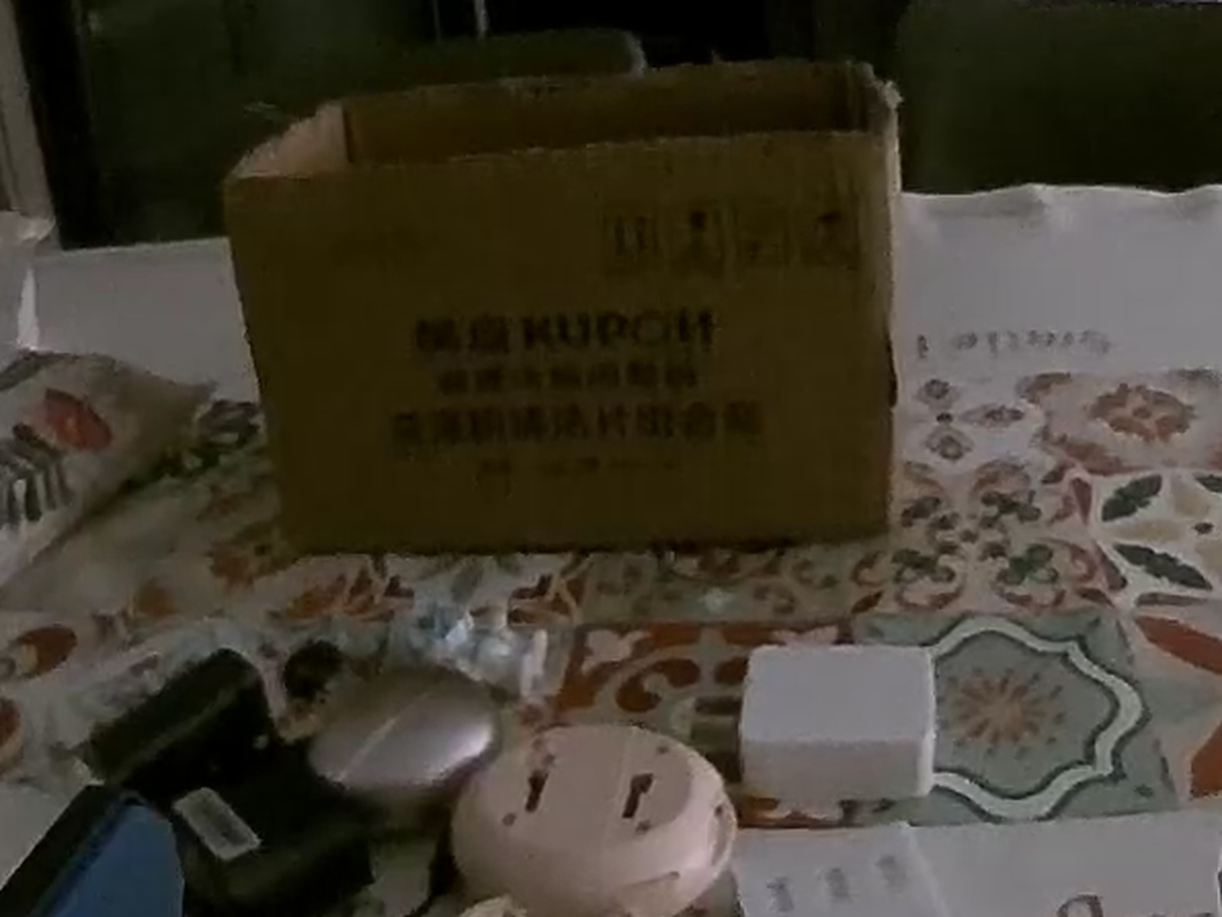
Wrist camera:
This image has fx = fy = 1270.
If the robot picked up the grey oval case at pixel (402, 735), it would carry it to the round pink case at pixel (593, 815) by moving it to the right in the frame.
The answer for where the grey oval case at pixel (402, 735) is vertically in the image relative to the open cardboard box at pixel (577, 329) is down.
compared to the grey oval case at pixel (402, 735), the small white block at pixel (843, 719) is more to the right in this shot.
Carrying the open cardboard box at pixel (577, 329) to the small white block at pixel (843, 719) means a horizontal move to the right in the frame.
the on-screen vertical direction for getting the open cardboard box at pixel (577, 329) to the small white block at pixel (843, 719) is down
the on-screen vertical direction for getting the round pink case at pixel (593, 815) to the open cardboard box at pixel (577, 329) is up
